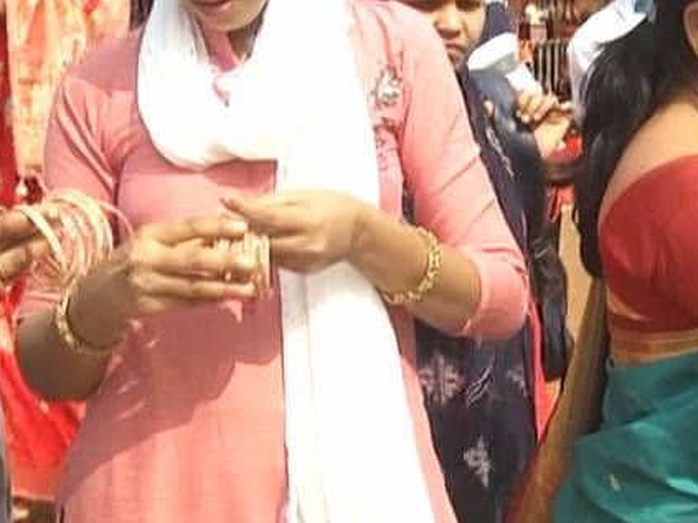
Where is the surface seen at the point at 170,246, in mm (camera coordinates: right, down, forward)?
(-194, -17, 1861)

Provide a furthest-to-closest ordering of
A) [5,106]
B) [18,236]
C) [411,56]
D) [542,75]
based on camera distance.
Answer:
[542,75], [5,106], [411,56], [18,236]

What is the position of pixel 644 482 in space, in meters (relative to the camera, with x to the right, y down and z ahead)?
(0.39, 0.30, 2.16)

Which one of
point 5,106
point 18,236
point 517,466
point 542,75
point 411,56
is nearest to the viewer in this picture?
point 18,236

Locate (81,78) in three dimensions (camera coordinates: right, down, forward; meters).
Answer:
(-0.35, -0.24, 2.24)

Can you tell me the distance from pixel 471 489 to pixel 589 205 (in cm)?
93

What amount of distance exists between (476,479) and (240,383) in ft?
3.31

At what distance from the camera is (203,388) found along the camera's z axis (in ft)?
7.05

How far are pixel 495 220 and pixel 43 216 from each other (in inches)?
25.6

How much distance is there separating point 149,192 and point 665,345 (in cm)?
70

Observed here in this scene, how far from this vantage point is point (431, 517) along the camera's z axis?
7.14 feet

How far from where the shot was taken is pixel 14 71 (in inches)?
180

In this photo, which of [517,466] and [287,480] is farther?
[517,466]

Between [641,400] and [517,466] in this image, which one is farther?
[517,466]

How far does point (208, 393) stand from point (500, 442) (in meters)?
1.03

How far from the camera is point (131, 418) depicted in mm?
2164

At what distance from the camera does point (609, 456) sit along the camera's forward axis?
2203 millimetres

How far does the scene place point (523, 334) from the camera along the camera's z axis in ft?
10.5

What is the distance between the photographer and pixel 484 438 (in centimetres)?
304

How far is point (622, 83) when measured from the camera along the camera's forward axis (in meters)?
2.22

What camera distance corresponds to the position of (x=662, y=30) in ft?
7.18

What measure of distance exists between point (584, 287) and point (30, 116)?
17.5 ft
